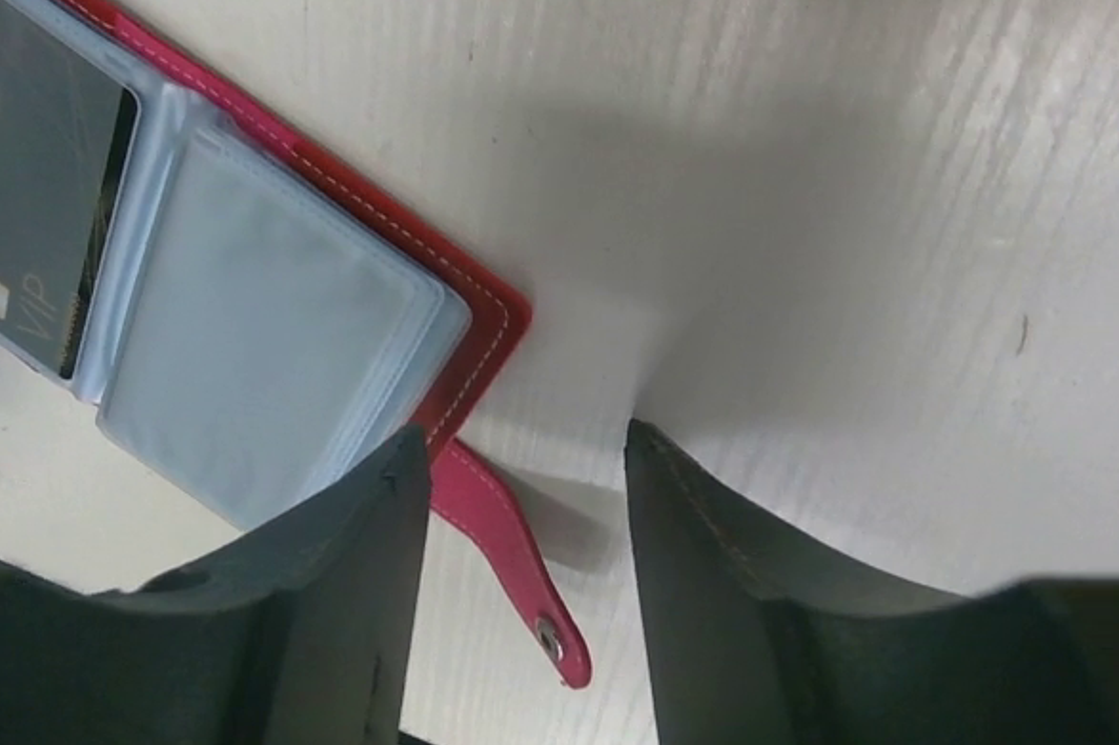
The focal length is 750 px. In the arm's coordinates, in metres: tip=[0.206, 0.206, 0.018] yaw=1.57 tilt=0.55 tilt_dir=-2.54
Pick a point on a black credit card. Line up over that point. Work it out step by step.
Black credit card: pixel (27, 122)
Spot straight below the gripper: (543, 418)
Offset right in the image ~ -0.115 m
Offset up in the image ~ 0.057 m
Image right, in the arm's axes = (cos(yaw), sin(yaw)) = (cos(1.57), sin(1.57)) = (0.001, 1.000)
Image up, in the arm's axes = (-sin(yaw), cos(yaw)) = (-1.000, 0.001)
Move = offset right * image right + offset up * image up = -0.115 * (0.001, 1.000) + 0.057 * (-1.000, 0.001) = (-0.057, -0.115) m
Goal = tip + move = (0.206, 0.206) + (-0.057, -0.115) = (0.149, 0.091) m
Length of the move = sqrt((-0.057)**2 + (-0.115)**2) = 0.128 m
Lined up to begin with (within 0.02 m)? 0.128 >= 0.02, so no
